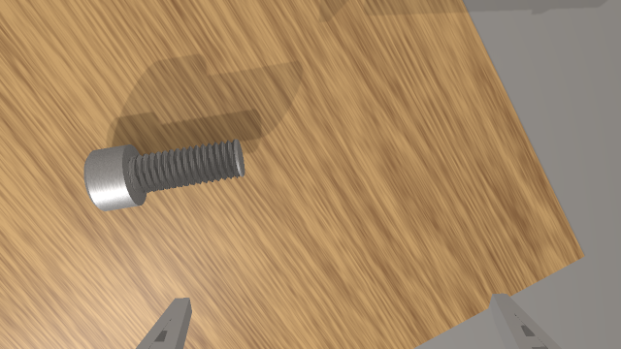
What's the z-distance of the bolt at (139, 174) from the camera? Use a full sentence. The z-distance from the camera to the bolt at (139, 174) is 22.8 cm.
How far is the surface at (175, 135) from me, looking through this camera? Use a full sentence. From where the picture was taken, the surface at (175, 135) is about 24.8 cm away.
How much distance separates the camera from the surface at (214, 174)? Use a full sentence. From where the picture was taken, the surface at (214, 174) is about 23.3 cm away.
If I'm looking through this camera, how far away is the surface at (125, 138)? Use a full sentence. The estimated depth of the surface at (125, 138) from the camera is 24.7 cm.
Straight-line distance, the bolt at (139, 174) to the surface at (125, 138)? Use a full sentence. A straight line from the bolt at (139, 174) to the surface at (125, 138) would be 3.1 cm long.
Check: the surface at (352, 84) nearer than 40 cm to camera? (yes/no) Yes
Which is at a greater distance from the camera, the surface at (82, 25) or the surface at (475, 237)? Use a full sentence. Seen from the camera, of the surface at (82, 25) and the surface at (475, 237) the further one is the surface at (475, 237).
